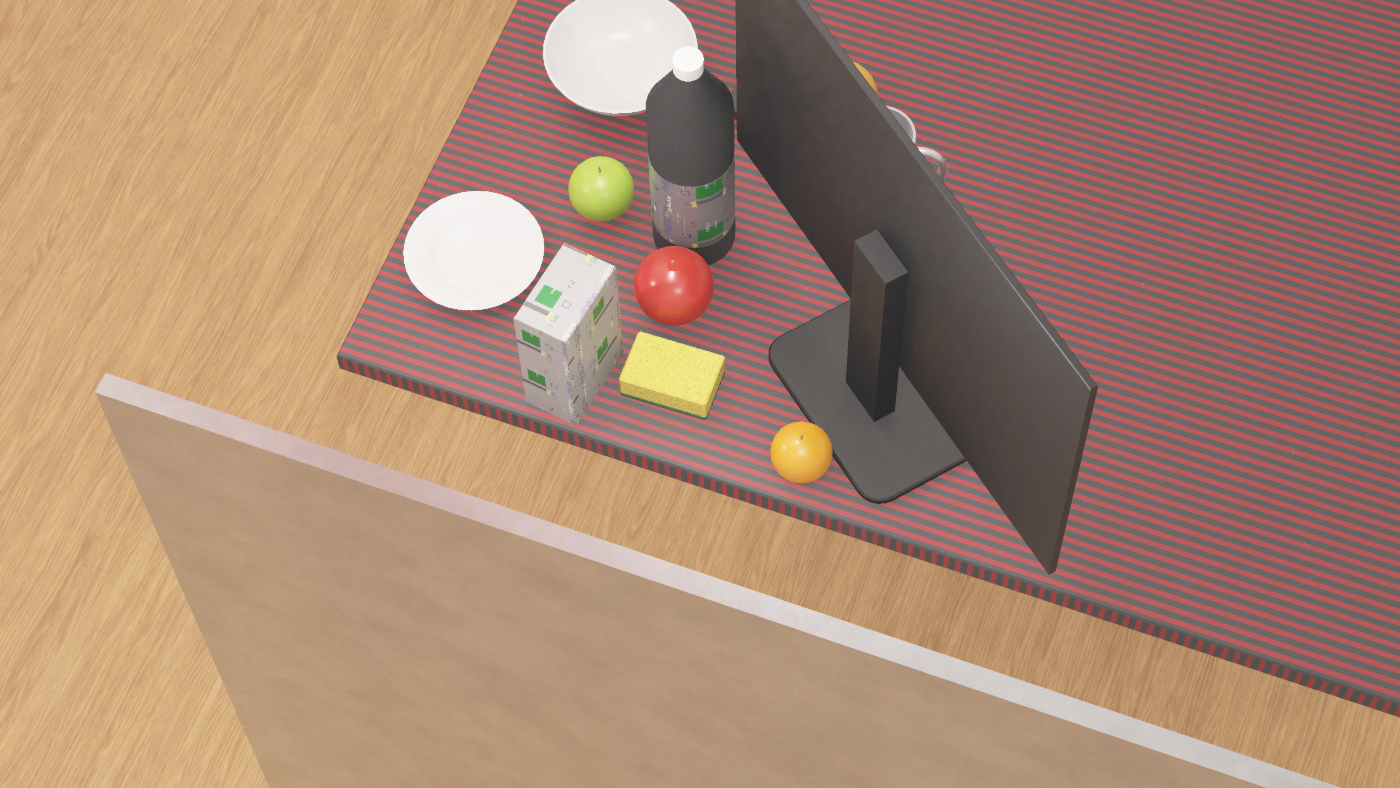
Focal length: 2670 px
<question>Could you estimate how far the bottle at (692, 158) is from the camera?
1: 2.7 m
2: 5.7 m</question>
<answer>1: 2.7 m</answer>
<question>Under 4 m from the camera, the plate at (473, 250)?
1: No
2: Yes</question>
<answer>2: Yes</answer>
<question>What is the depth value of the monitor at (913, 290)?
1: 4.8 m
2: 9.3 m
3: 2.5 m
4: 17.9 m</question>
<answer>3: 2.5 m</answer>
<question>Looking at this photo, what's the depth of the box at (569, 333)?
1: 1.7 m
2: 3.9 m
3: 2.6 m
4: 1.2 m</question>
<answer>3: 2.6 m</answer>
